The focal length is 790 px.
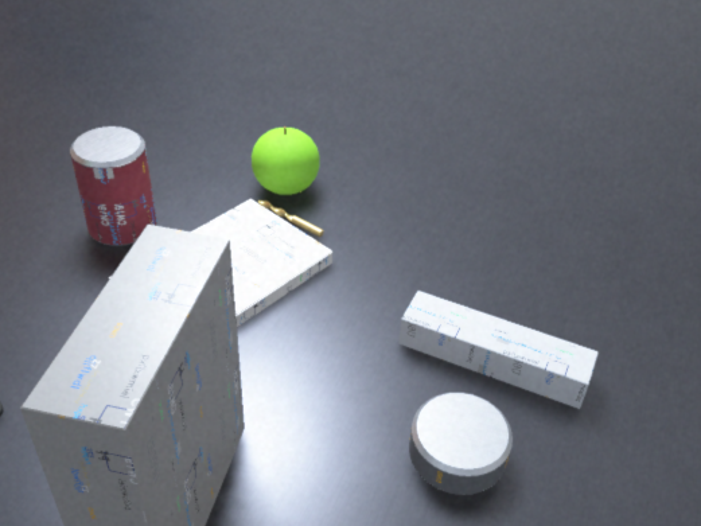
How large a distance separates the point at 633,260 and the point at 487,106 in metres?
0.352

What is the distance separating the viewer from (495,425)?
2.176 ft

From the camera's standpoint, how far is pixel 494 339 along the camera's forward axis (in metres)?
0.737

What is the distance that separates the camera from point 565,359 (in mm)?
721

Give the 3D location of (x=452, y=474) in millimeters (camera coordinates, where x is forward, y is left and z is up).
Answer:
(631, -82, -169)

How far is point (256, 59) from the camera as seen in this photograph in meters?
1.205

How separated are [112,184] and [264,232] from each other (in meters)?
0.165

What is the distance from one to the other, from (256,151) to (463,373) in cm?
36.0

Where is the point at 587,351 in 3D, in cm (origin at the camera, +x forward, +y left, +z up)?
(73.0, -22.1, -8.3)

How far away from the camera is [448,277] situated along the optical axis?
33.56 inches

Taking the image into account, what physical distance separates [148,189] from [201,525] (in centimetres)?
38.2

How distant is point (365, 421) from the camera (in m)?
0.705

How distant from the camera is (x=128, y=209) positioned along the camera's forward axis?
0.838 metres

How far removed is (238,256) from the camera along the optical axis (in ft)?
2.755

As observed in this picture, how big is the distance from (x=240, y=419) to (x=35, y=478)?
16.8cm

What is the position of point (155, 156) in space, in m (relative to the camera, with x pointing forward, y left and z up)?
(1.000, 0.244, 0.133)

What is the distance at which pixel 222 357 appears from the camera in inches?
23.12

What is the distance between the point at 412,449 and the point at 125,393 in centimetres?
29.1
